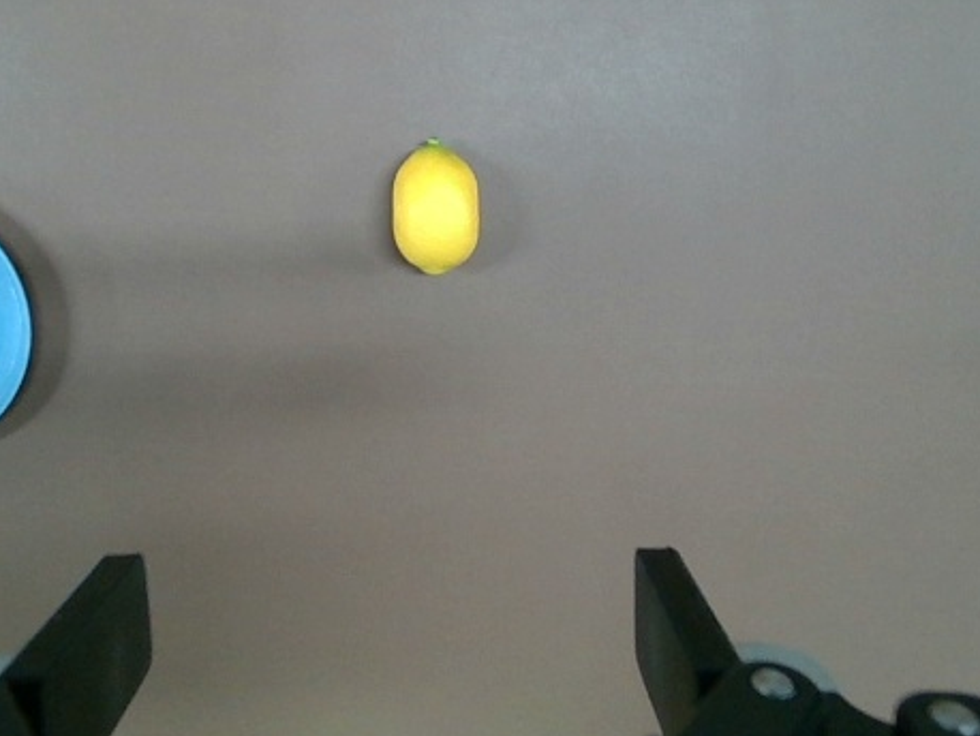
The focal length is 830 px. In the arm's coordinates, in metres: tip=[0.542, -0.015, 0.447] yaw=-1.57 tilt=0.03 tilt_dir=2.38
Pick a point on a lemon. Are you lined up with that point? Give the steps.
Lemon: pixel (437, 208)
Spot straight below the gripper: (437, 267)
Offset right in the picture ≈ 0.001 m
Offset up in the picture ≈ 0.041 m
Picture right, in the arm's axes = (cos(yaw), sin(yaw)) = (cos(-1.57), sin(-1.57)) = (0.001, -1.000)
Picture up, in the arm's axes = (-sin(yaw), cos(yaw)) = (1.000, 0.001)
Move = offset right * picture right + offset up * picture up = 0.001 * (0.001, -1.000) + 0.041 * (1.000, 0.001) = (0.041, -0.001) m
Goal = tip + move = (0.542, -0.015) + (0.041, -0.001) = (0.583, -0.016) m
Distance to move = sqrt(0.041^2 + (-0.001)^2) = 0.041 m
Lined up (within 0.02 m)? 0.041 >= 0.02, so no
